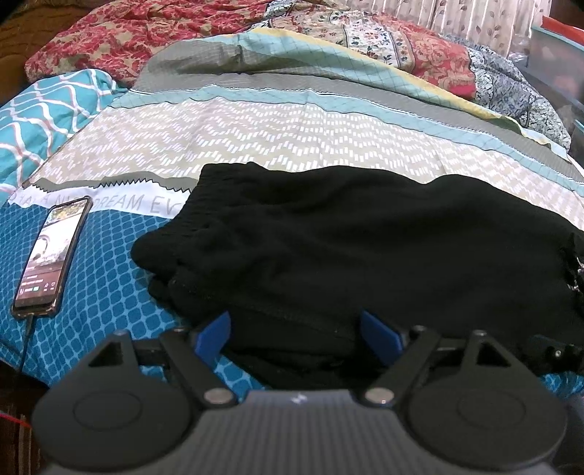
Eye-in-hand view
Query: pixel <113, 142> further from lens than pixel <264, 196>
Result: Yes
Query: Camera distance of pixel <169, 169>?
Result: About 27.7 centimetres
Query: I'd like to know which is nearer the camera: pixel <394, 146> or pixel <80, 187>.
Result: Pixel <80, 187>
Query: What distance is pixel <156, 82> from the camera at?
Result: About 50.1 centimetres
